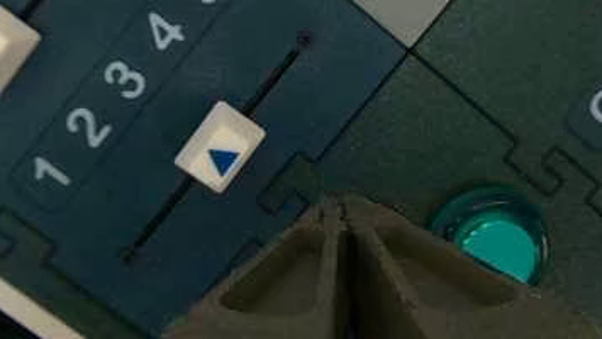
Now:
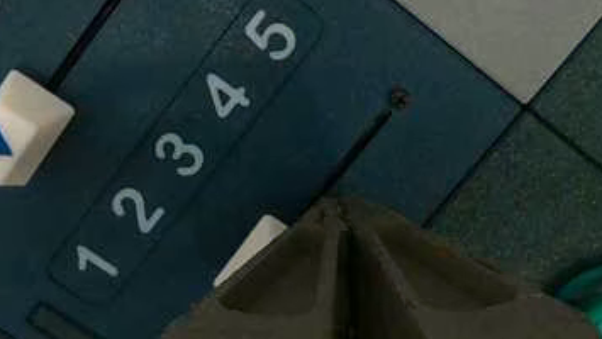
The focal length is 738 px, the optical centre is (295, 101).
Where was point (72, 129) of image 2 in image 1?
[37, 54]
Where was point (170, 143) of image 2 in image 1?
[117, 70]
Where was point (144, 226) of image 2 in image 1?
[93, 141]
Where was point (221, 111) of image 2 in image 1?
[160, 44]
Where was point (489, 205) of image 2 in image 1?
[381, 133]
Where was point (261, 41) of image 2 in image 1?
out of view
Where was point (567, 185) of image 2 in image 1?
[445, 117]
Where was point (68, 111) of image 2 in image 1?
[35, 36]
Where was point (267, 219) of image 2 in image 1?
[196, 137]
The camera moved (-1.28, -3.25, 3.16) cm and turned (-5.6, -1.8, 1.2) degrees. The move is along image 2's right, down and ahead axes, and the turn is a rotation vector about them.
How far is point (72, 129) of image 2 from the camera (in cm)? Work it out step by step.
Same point in image 1: (37, 54)
Lens distortion: small
Without the rotation = (37, 54) rotated by (5.6, 1.8, -1.2) degrees = (58, -13)
Shift in y = -13 - 129 = -142 px
Pixels from centre = -13 - 101 = -114 px
Depth = (focal length * move down - pixels from centre * move ahead) / shift = (738 * (-3.25) - (-114) * 3.16) / (-142) = (-2398.5 - (-360.24)) / (-142) = -2038.26 / (-142) = 14.4 cm
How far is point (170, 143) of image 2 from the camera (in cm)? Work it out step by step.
Same point in image 1: (117, 70)
Lens distortion: small
Without the rotation = (117, 70) rotated by (5.6, 1.8, -1.2) degrees = (139, 1)
Shift in y = 1 - 143 = -142 px
Pixels from centre = 1 - 101 = -100 px
Depth = (focal length * move down - pixels from centre * move ahead) / shift = (738 * (-3.25) - (-100) * 3.16) / (-142) = (-2398.5 - (-316)) / (-142) = -2082.5 / (-142) = 14.7 cm
